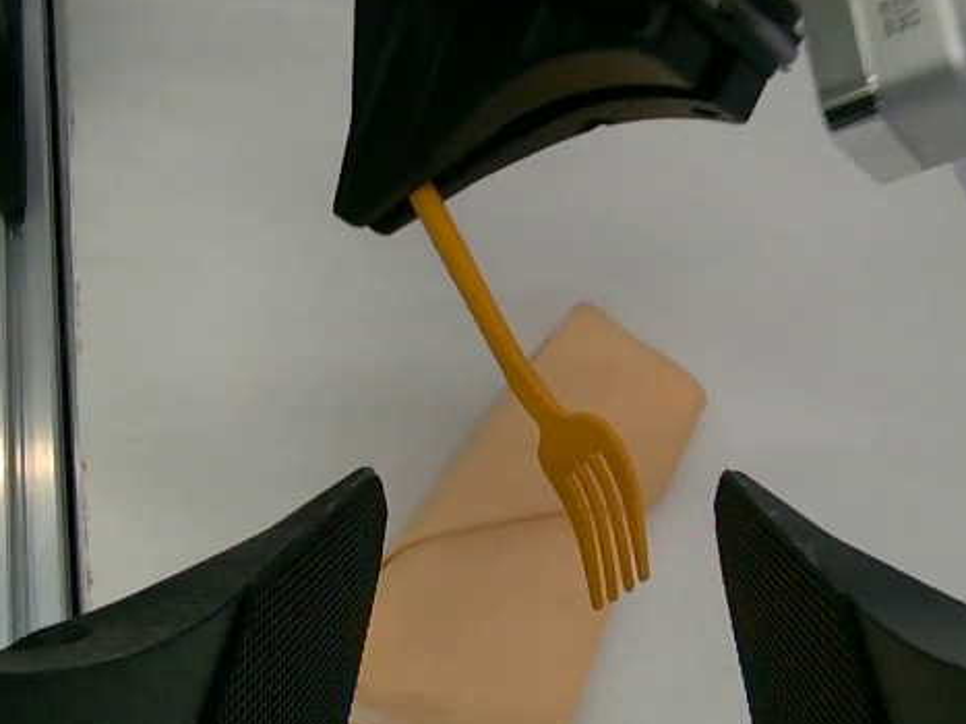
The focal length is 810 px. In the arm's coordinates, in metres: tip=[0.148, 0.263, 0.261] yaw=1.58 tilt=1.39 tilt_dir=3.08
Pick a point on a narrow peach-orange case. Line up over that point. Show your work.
Narrow peach-orange case: at (507, 588)
Where the gripper would land: (340, 679)
Error right in the image ≈ 0.069 m
Error up in the image ≈ 0.042 m
Image right, in the arm's axes = (cos(yaw), sin(yaw)) = (cos(1.58), sin(1.58)) = (-0.009, 1.000)
Image up, in the arm's axes = (-sin(yaw), cos(yaw)) = (-1.000, -0.009)
Move = error right × image right + error up × image up = 0.069 × (-0.009, 1.000) + 0.042 × (-1.000, -0.009) = (-0.043, 0.069) m
Goal = tip + move = (0.148, 0.263) + (-0.043, 0.069) = (0.105, 0.332) m
Length of the move = √((-0.043)² + 0.069²) = 0.081 m
Lined up before moving (within 0.02 m)? 0.081 ≥ 0.02, so no
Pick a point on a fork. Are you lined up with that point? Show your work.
Fork: at (561, 425)
Where the gripper would land: (340, 679)
Error right in the image ≈ 0.017 m
Error up in the image ≈ 0.031 m
Image right, in the arm's axes = (cos(yaw), sin(yaw)) = (cos(1.58), sin(1.58)) = (-0.009, 1.000)
Image up, in the arm's axes = (-sin(yaw), cos(yaw)) = (-1.000, -0.009)
Move = error right × image right + error up × image up = 0.017 × (-0.009, 1.000) + 0.031 × (-1.000, -0.009) = (-0.031, 0.017) m
Goal = tip + move = (0.148, 0.263) + (-0.031, 0.017) = (0.117, 0.280) m
Length of the move = √((-0.031)² + 0.017²) = 0.035 m
Lined up (within 0.02 m)? 0.035 ≥ 0.02, so no
